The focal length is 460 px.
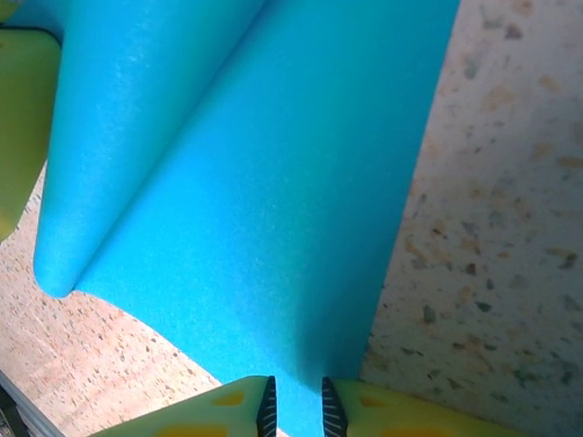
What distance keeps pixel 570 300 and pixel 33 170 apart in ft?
0.321

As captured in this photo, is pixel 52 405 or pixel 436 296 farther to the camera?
pixel 52 405

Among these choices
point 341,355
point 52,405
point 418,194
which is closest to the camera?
point 418,194

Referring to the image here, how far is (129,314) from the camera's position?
14.1cm

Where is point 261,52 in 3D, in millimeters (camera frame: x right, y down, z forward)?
(-4, -24, 67)

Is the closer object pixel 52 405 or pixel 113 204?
pixel 113 204

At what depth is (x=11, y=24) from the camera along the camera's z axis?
88mm

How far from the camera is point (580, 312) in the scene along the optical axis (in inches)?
2.13

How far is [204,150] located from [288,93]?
0.075 ft

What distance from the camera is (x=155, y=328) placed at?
131 mm

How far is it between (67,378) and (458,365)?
0.213m

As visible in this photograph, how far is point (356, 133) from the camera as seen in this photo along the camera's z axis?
6.3cm

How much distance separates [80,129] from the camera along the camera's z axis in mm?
78

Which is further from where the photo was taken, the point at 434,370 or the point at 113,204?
the point at 113,204

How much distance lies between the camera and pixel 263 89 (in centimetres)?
7.0

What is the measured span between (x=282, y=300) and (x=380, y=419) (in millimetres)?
29

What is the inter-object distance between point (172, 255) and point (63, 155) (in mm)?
33

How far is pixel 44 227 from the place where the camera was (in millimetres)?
108

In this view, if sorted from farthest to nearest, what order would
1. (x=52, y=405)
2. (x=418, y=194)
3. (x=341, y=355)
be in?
(x=52, y=405), (x=341, y=355), (x=418, y=194)

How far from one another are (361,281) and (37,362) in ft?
0.795

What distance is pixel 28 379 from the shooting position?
0.287 meters

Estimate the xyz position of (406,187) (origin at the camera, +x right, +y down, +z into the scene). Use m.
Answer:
(0.016, -0.004, 0.062)

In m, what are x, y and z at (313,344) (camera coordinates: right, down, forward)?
(0.004, 0.025, 0.089)
